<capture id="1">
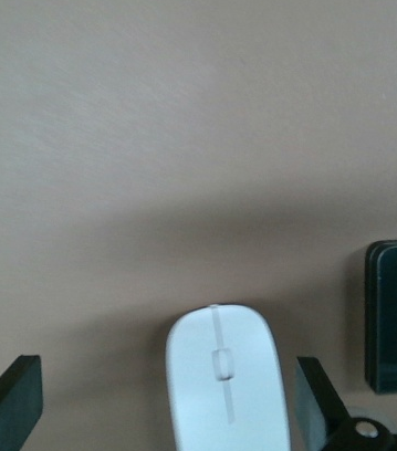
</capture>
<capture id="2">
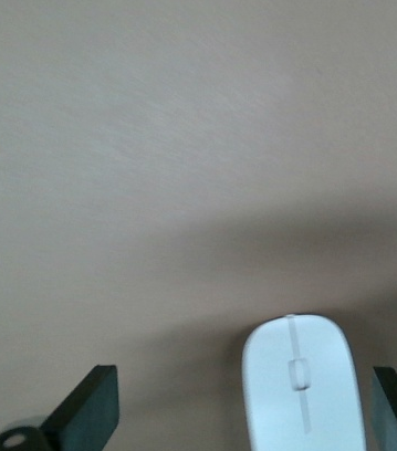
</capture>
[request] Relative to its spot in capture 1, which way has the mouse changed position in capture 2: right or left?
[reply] right
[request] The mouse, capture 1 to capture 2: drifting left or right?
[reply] right
